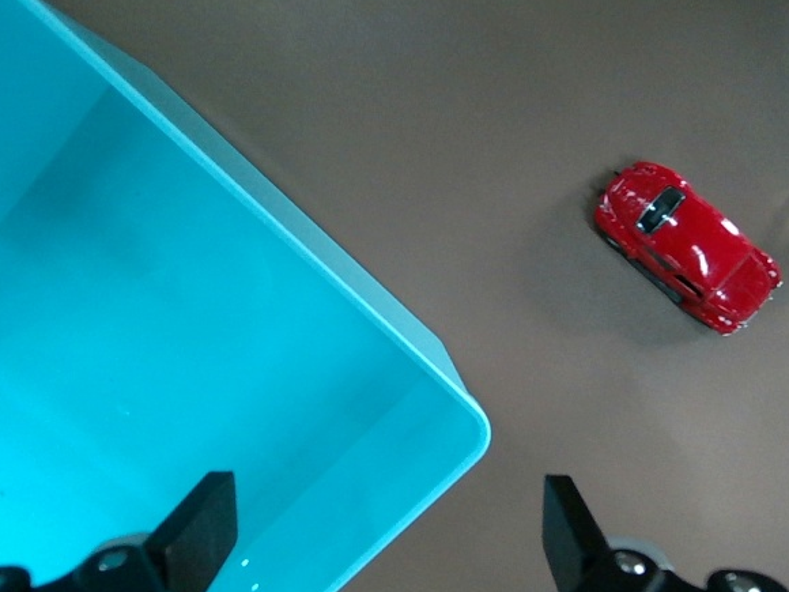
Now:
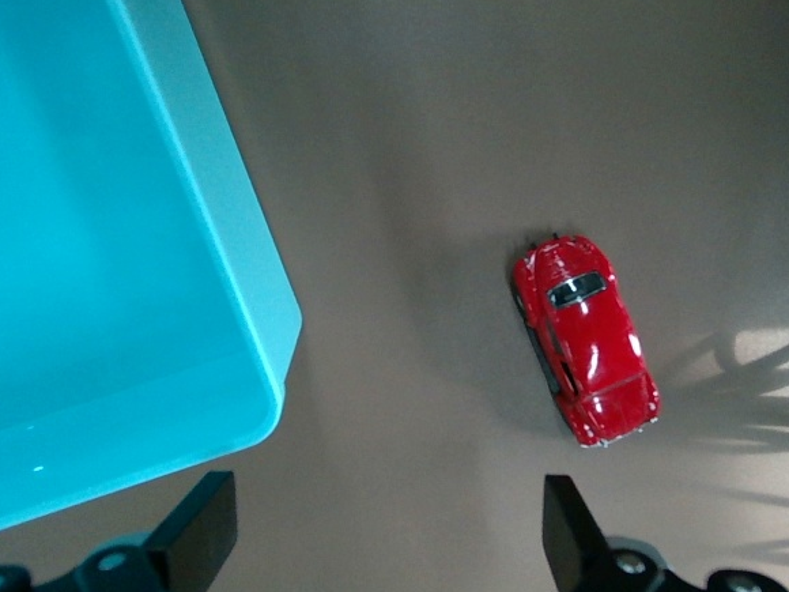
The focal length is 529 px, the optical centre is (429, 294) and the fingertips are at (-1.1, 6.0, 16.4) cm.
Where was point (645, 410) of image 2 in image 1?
[768, 279]
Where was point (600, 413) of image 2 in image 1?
[728, 301]
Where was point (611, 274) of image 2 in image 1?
[681, 180]
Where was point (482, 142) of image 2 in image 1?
[517, 126]
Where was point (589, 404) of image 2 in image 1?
[715, 299]
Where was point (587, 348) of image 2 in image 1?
[691, 253]
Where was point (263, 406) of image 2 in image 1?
[469, 418]
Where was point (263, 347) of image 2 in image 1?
[438, 369]
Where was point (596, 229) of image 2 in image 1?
[648, 148]
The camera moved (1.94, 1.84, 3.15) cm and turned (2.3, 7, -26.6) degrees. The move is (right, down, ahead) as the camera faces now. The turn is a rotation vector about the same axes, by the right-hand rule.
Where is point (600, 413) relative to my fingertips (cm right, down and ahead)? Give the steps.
Same point in image 1: (728, 301)
Lens distortion: small, but the parallax is too slight for a reliable depth
Depth ≈ 24.6 cm
Right of the camera = (x − centre x) × depth ÷ focal length = (600 − 429) × 24.6 ÷ 529 = 8.0 cm
Down from the camera = (y − centre y) × depth ÷ focal length = (413 − 294) × 24.6 ÷ 529 = 5.5 cm
Offset = (right, down, depth) − fingertips = (8.0, 5.5, 24.6) − (-1.1, 6.0, 16.4) = (9.1, -0.5, 8.2) cm
Between the fingers? no
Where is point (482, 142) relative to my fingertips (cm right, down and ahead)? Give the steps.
Same point in image 1: (517, 126)
Lens distortion: small
Without the rotation = (517, 126) rotated by (-2.3, -7, 26.6) degrees = (512, 192)
Shift in y = 192 − 142 = 50 px
Pixels from centre = 192 − 294 = -102 px
Depth = (focal length × move down − pixels from centre × move ahead) ÷ shift = (529 × 1.84 − (-102) × 3.15) ÷ 50 = (973.36 − (-321.3)) ÷ 50 = 1294.66 ÷ 50 = 25.9 cm
Right of the camera = (x − centre x) × depth ÷ focal length = (482 − 429) × 25.9 ÷ 529 = 2.6 cm
Down from the camera = (y − centre y) × depth ÷ focal length = (142 − 294) × 25.9 ÷ 529 = -7.4 cm
Offset = (right, down, depth) − fingertips = (2.6, -7.4, 25.9) − (-1.1, 6.0, 16.4) = (3.7, -13.4, 9.5) cm
Between the fingers? no
